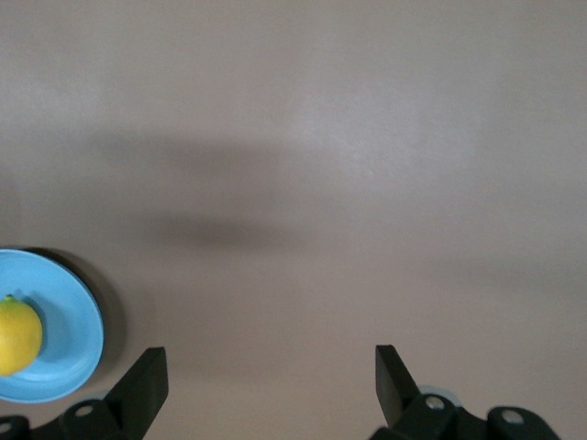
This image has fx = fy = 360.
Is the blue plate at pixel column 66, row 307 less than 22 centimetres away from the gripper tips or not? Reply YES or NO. NO
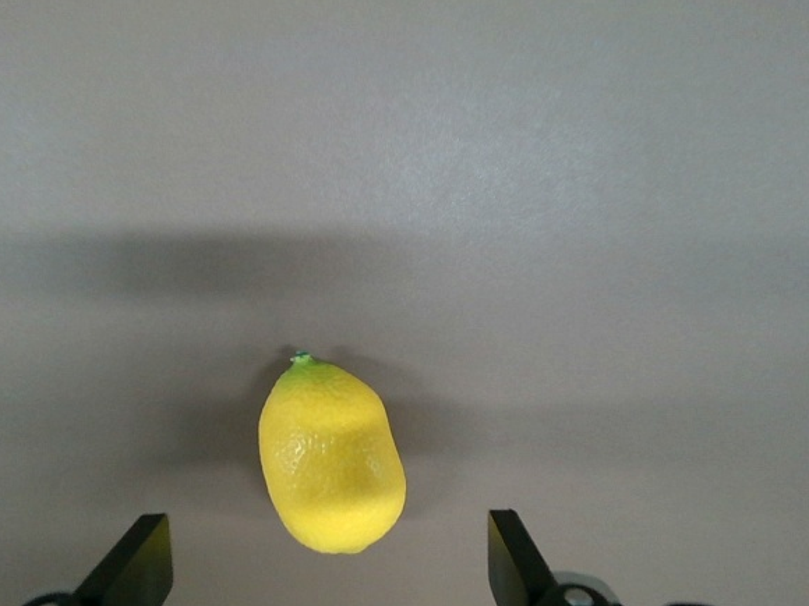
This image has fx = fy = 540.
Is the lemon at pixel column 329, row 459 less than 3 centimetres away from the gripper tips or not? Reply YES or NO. NO
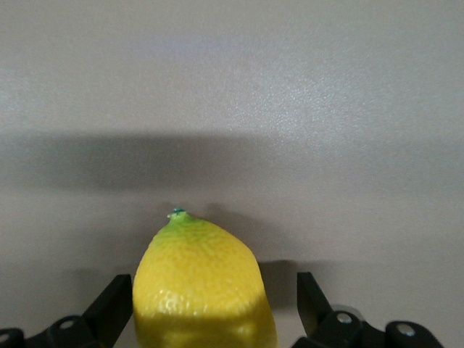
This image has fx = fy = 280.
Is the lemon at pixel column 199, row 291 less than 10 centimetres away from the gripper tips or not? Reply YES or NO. YES
